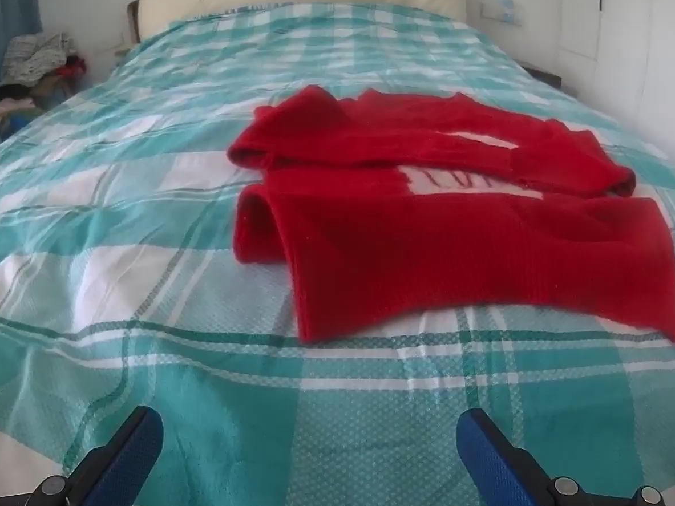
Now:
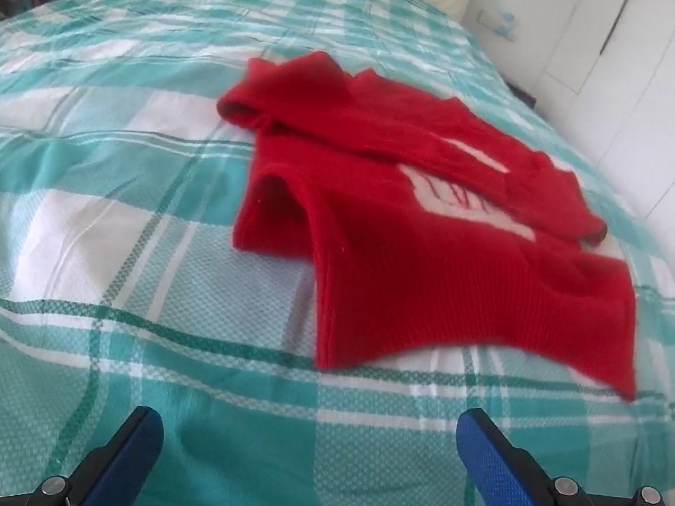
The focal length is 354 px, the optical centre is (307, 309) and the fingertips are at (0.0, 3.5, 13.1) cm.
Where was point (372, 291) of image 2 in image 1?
[347, 272]
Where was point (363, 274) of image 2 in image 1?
[335, 258]
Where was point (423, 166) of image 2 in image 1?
[422, 162]
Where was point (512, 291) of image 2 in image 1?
[505, 248]
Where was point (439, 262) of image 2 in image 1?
[418, 235]
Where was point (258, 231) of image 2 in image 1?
[251, 244]
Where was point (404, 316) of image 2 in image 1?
[385, 289]
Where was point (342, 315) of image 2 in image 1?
[318, 298]
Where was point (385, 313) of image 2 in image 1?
[364, 289]
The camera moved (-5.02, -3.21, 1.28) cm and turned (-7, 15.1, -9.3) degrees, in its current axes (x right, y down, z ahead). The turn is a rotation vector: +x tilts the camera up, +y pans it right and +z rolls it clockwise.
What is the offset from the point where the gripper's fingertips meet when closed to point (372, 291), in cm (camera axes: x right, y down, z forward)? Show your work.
In image 1: (347, 272)
Lens distortion: small
With the camera's turn undone = (347, 272) rotated by (7, -15.1, 9.3) degrees = (263, 227)
Parallax in x = 263 - 372 = -109 px
Pixels from centre = 263 - 307 = -44 px
Depth = (focal length * move right - pixels from centre * move ahead) / parallax = (354 * (-5.02) - (-44) * 1.28) / (-109) = (-1777.08 - (-56.32)) / (-109) = -1720.76 / (-109) = 15.8 cm
Right of the camera = (x - centre x) * depth / focal length = (372 - 307) * 15.8 / 354 = 2.9 cm
Down from the camera = (y - centre y) * depth / focal length = (291 - 309) * 15.8 / 354 = -0.8 cm
From the fingertips = (right, down, depth) - fingertips = (2.9, -0.8, 15.8) - (0.0, 3.5, 13.1) = (2.9, -4.3, 2.7) cm
Between the fingers? no
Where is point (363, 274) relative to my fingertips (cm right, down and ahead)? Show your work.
In image 1: (335, 258)
Lens distortion: small
With the camera's turn undone = (335, 258) rotated by (7, -15.1, 9.3) degrees = (253, 210)
Parallax in x = 253 - 363 = -110 px
Pixels from centre = 253 - 307 = -54 px
Depth = (focal length * move right - pixels from centre * move ahead) / parallax = (354 * (-5.02) - (-54) * 1.28) / (-110) = (-1777.08 - (-69.12)) / (-110) = -1707.96 / (-110) = 15.5 cm
Right of the camera = (x - centre x) * depth / focal length = (363 - 307) * 15.5 / 354 = 2.5 cm
Down from the camera = (y - centre y) * depth / focal length = (274 - 309) * 15.5 / 354 = -1.5 cm
From the fingertips = (right, down, depth) - fingertips = (2.5, -1.5, 15.5) - (0.0, 3.5, 13.1) = (2.5, -5.0, 2.4) cm
Between the fingers? no
